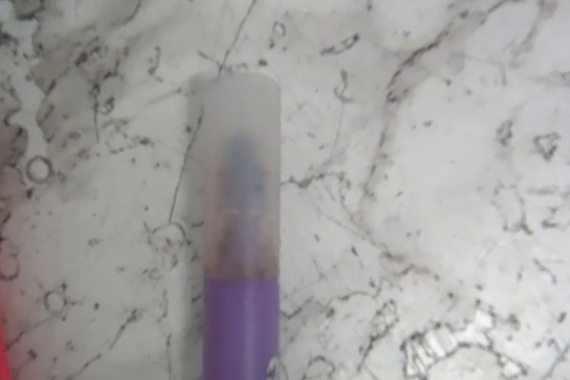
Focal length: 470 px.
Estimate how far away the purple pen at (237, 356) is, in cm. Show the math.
Real size ~ 1.3 cm
Endpoints: (203, 356), (277, 356)
Apparent size = 277 - 203 = 74 px
Distance from the camera = focal length * real size / apparent size = 470 * 1.3 / 74 = 8.3 cm
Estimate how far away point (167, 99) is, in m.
0.10
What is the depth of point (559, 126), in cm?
9.8
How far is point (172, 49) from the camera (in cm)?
9.9
